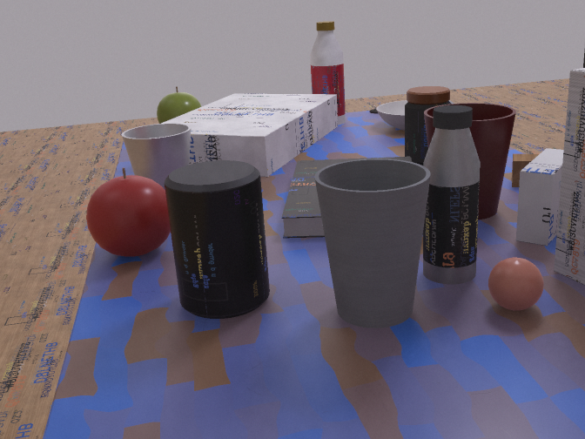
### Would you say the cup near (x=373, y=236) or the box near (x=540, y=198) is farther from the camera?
The box.

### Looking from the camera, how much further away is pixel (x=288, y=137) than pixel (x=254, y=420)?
53.3 centimeters.

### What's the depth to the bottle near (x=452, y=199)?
52.9 centimeters.

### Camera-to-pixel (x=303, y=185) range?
76.4 centimeters.

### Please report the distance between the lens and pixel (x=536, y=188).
60.4 centimeters.

